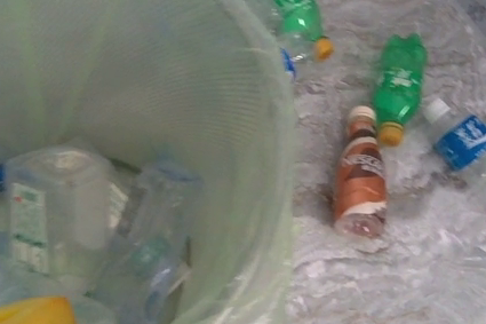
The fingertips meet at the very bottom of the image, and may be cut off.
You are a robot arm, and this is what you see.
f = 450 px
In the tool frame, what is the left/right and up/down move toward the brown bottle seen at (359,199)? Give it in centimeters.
6.6 centimeters to the right / 17.1 centimeters down.
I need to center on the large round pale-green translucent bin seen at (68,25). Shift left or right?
Left.
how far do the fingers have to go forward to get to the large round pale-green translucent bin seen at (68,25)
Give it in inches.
Approx. 9.2 inches.
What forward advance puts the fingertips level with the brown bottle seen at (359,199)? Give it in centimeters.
Approx. 32.7 centimeters.
